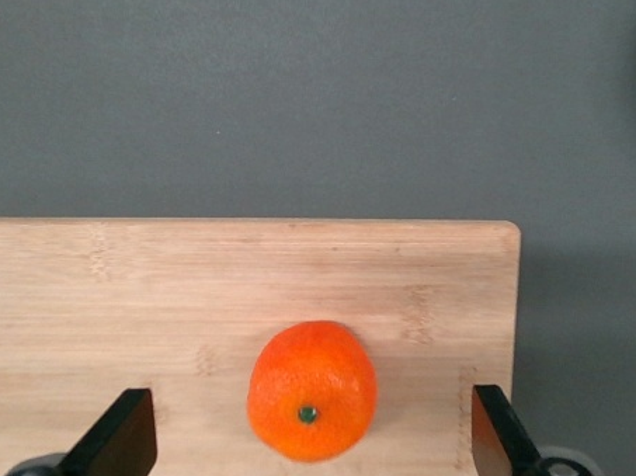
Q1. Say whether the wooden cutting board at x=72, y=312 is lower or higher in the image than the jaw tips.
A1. Higher.

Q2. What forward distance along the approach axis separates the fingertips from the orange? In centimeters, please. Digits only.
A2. 10.1

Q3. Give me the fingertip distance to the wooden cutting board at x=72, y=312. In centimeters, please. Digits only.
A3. 21.5

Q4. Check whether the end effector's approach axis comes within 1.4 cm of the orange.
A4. No.

